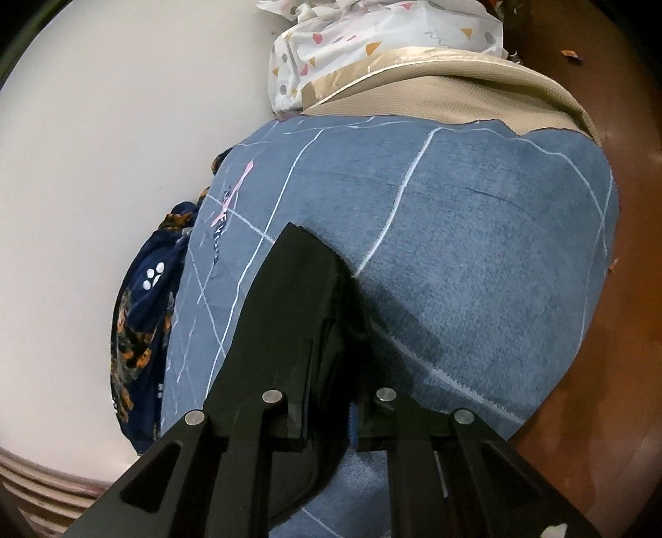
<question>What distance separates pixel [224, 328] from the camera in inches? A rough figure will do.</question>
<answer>approximately 10 inches</answer>
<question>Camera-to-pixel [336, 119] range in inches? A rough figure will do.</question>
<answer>approximately 9 inches</answer>
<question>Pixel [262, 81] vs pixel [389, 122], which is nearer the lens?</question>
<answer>pixel [389, 122]</answer>
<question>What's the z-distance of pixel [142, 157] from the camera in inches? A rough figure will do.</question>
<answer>approximately 18 inches</answer>
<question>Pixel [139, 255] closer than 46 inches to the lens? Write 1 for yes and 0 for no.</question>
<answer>1</answer>
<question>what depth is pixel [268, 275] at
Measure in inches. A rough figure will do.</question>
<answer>approximately 7 inches</answer>
